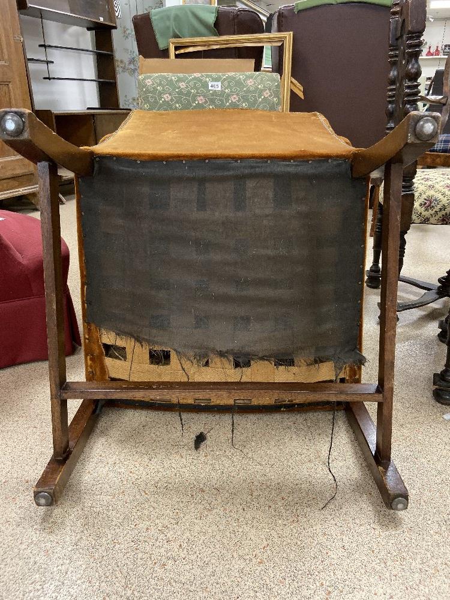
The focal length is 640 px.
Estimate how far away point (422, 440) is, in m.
1.302
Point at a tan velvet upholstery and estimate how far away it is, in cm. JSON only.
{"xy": [224, 137], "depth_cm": 121.7}
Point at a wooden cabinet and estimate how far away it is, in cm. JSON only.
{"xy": [83, 123], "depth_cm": 309.8}
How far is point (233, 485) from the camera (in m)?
1.214
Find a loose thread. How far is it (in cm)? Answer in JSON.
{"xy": [329, 456], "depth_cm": 126.3}
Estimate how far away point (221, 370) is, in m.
1.292
